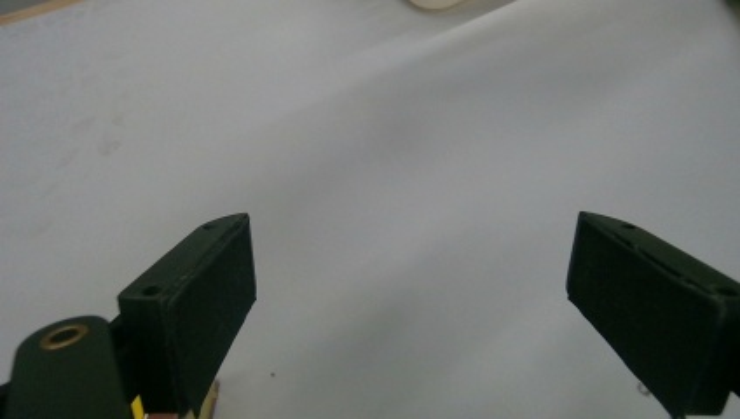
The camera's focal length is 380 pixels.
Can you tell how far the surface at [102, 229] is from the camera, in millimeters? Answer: 184mm.
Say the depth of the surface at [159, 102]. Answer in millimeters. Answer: 233mm.
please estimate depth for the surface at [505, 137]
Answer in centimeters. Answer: 20.3cm.
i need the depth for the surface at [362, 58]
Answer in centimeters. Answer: 24.5cm.
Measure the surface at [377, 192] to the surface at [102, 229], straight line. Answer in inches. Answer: 5.4in.
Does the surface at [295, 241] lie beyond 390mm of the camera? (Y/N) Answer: N.
